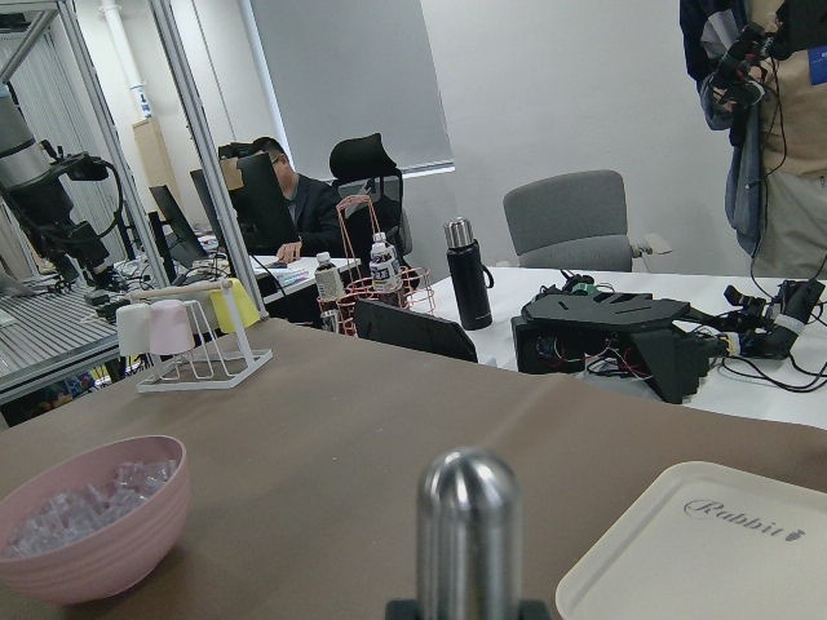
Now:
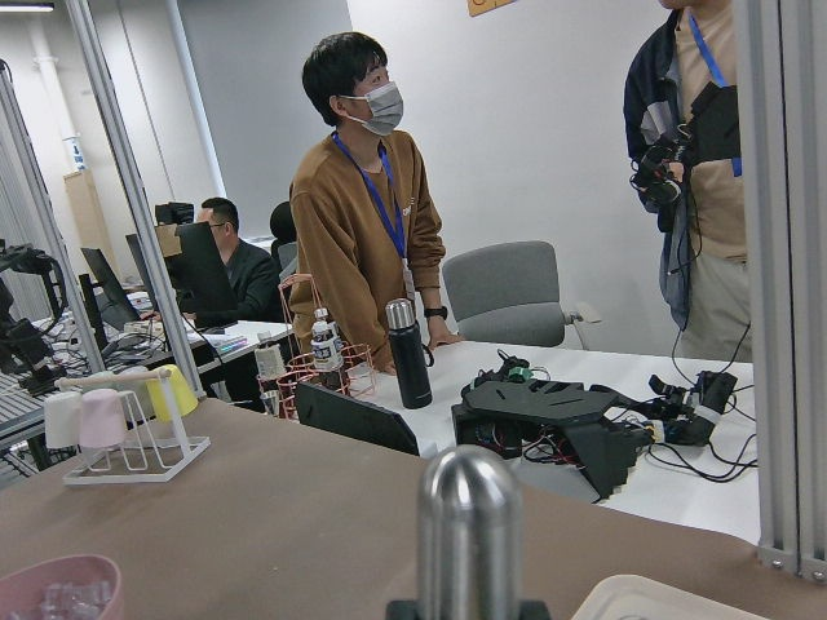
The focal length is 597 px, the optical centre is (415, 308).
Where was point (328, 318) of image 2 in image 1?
[387, 242]
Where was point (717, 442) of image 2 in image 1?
[799, 355]
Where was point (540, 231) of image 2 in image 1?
[608, 161]
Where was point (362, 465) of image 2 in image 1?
[420, 371]
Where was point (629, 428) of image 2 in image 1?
[702, 337]
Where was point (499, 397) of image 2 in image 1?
[561, 307]
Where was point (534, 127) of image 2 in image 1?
[603, 49]
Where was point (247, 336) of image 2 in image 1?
[309, 270]
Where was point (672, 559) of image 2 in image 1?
[748, 450]
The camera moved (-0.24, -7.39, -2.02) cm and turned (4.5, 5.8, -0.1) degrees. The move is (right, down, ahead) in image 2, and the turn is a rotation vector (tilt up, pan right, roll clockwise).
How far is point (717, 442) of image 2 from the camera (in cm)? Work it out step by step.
Same point in image 1: (799, 355)
Lens distortion: small
Without the rotation = (799, 355) rotated by (-4.5, -5.8, 0.1) degrees = (721, 399)
Shift in y = 399 − 442 = -43 px
Pixels from centre = 399 − 308 = 91 px
Depth = (focal length × move down − pixels from centre × move ahead) ÷ shift = (597 × (-7.39) − 91 × (-2.02)) ÷ (-43) = (-4411.83 − (-183.82)) ÷ (-43) = -4228.01 ÷ (-43) = 98.3 cm
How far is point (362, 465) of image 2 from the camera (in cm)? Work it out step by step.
Same point in image 1: (420, 371)
Lens distortion: small
Without the rotation = (420, 371) rotated by (-4.5, -5.8, 0.1) degrees = (359, 419)
Shift in y = 419 − 465 = -46 px
Pixels from centre = 419 − 308 = 111 px
Depth = (focal length × move down − pixels from centre × move ahead) ÷ shift = (597 × (-7.39) − 111 × (-2.02)) ÷ (-46) = (-4411.83 − (-224.22)) ÷ (-46) = -4187.61 ÷ (-46) = 91.0 cm
